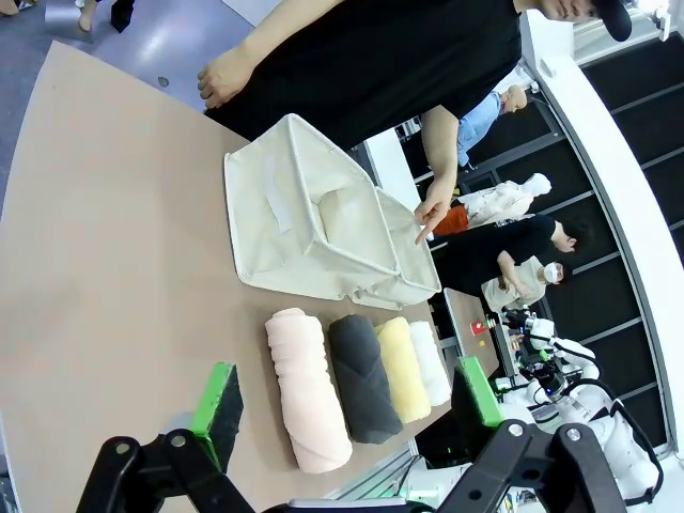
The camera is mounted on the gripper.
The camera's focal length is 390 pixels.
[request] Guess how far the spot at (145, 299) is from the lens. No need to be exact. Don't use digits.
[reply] Thirty-seven centimetres
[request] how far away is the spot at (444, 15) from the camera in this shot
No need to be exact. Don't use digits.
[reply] Fifty-eight centimetres
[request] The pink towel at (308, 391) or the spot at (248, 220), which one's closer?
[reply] The pink towel at (308, 391)
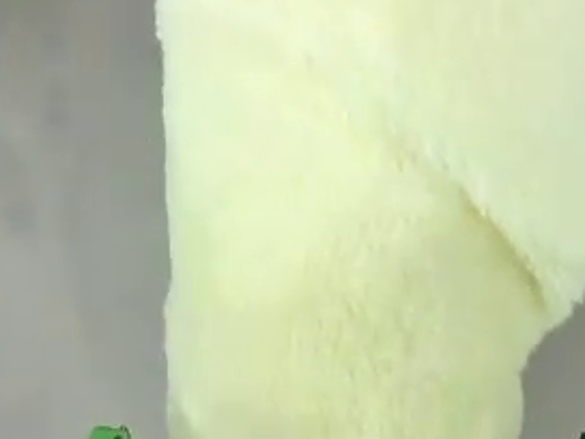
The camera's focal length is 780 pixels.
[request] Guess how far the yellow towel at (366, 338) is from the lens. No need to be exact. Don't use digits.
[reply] Eleven centimetres
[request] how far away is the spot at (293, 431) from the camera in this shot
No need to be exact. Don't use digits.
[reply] Twelve centimetres
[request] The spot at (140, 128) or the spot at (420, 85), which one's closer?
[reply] The spot at (420, 85)
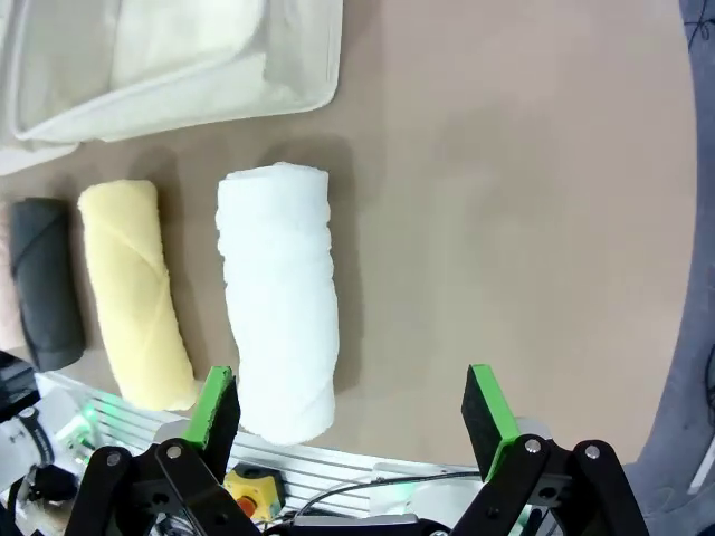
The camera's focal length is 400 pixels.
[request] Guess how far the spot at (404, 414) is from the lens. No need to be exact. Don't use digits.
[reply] Thirty-four centimetres
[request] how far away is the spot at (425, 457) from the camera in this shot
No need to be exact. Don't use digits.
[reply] Thirty-five centimetres
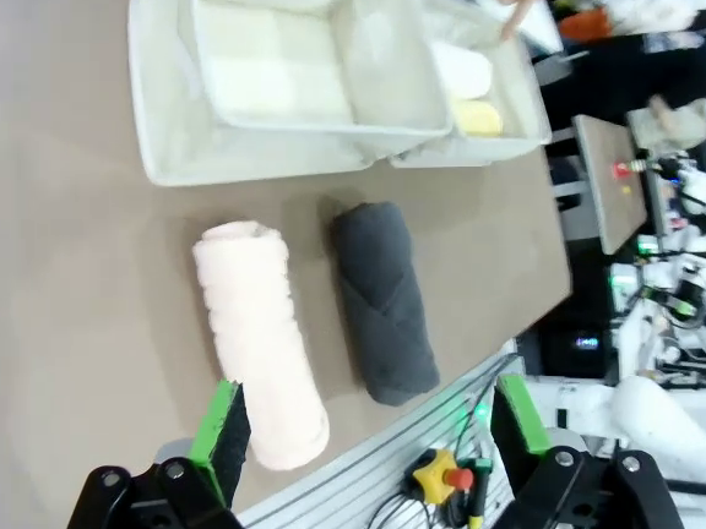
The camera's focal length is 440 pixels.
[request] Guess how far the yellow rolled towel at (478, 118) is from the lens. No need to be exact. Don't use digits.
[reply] Sixty-two centimetres
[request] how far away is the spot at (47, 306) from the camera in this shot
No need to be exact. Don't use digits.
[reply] Twenty-eight centimetres
